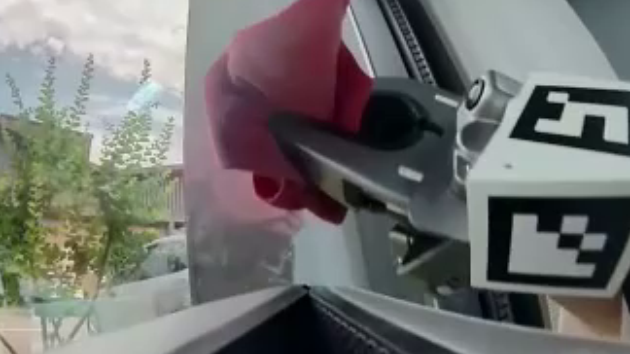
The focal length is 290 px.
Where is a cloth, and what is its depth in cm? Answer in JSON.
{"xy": [292, 63], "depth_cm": 13.3}
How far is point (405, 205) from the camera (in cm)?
11.8
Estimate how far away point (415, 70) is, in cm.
44.1
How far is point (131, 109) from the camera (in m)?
1.945
